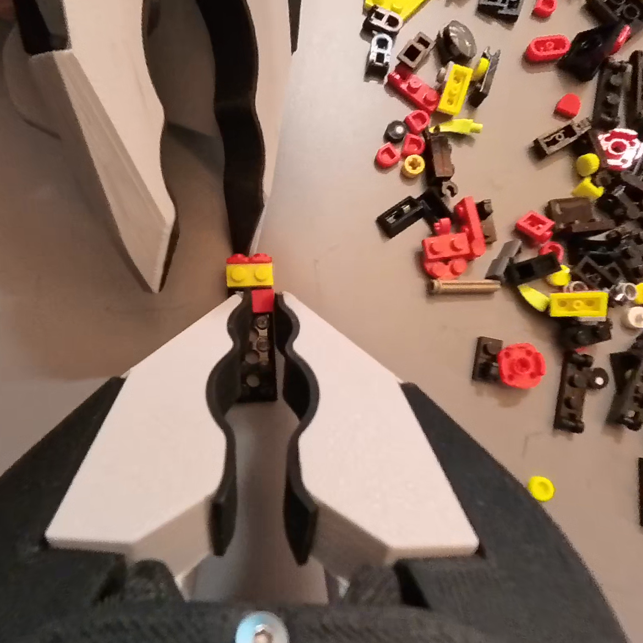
- Depth estimate for pixel (32, 439), please. Use millimetres.
- 139 millimeters
- Pixel (319, 474): less than 40 millimeters from camera?
- no
- Tell me the distance from the viewpoint to the black plate @ (258, 358). Use millimetres.
- 155 millimeters
- Note to self: check how much farther pixel (448, 52) is from the camera than pixel (180, 288). Use millimetres.
- 28 millimeters
- Which is closer: pixel (62, 339), pixel (493, 39)?
- pixel (62, 339)
- Depth estimate for pixel (449, 439), please. Use millimetres.
- 84 millimeters
